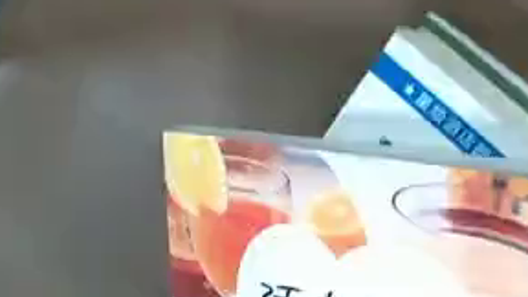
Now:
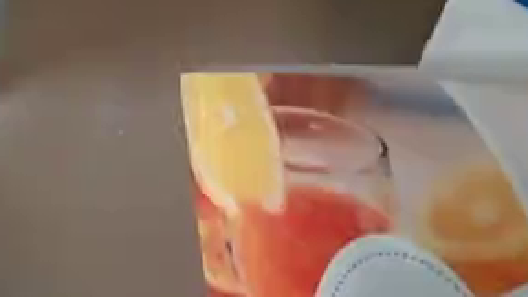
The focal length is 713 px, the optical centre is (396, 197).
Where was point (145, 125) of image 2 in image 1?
[121, 108]
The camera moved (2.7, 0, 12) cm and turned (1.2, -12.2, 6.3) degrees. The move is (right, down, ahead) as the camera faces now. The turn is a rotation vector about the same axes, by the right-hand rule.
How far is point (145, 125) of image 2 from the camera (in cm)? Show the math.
In image 1: (121, 108)
Lens distortion: small
Corrected for the turn = (121, 108) rotated by (-1.2, 12.2, -6.3) degrees = (278, 149)
Shift in x = 278 − 145 = 133 px
Pixels from centre = 278 − 396 = -118 px
Depth = (focal length × move right − pixels from centre × move ahead) ÷ shift = (713 × 2.7 − (-118) × 12) ÷ 133 = (1925.1 − (-1416)) ÷ 133 = 3341.1 ÷ 133 = 25.1 cm
